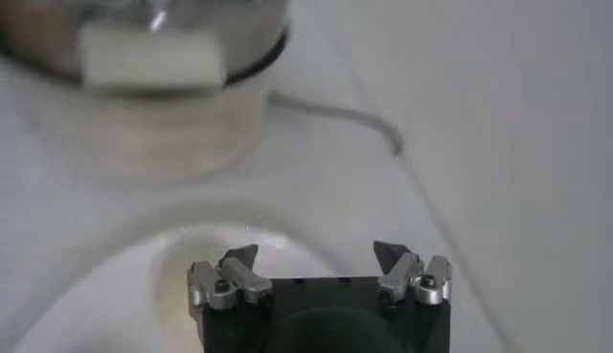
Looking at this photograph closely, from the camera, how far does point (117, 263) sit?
28.9 centimetres

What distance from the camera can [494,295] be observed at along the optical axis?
40.9 cm

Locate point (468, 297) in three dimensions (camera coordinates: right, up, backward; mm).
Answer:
(203, -150, -404)

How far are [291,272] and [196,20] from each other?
0.835 feet

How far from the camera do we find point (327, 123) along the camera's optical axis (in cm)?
51.0

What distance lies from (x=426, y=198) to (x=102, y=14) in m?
0.436

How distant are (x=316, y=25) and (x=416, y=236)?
478 mm

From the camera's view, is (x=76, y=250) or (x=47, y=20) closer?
(x=47, y=20)

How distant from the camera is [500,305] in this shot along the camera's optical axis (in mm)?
403

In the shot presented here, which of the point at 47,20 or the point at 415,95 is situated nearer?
the point at 47,20

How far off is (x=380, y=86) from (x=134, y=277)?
1.464ft

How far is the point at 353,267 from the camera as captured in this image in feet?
1.253

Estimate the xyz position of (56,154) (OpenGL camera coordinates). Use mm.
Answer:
(-285, 28, -355)

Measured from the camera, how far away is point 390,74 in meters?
0.509

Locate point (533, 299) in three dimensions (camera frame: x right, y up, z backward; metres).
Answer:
(0.260, -0.139, -0.367)

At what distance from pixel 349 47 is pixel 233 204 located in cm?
44.0

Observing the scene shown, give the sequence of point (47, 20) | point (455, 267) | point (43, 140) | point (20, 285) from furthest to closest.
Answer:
point (455, 267) > point (43, 140) > point (20, 285) > point (47, 20)

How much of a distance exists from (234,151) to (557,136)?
0.351 meters

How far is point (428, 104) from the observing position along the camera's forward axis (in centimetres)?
45.3

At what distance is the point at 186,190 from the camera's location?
1.233ft

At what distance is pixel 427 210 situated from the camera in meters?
0.466

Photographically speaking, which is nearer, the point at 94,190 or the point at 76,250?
the point at 76,250

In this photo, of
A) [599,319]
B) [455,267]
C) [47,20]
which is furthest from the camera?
[455,267]
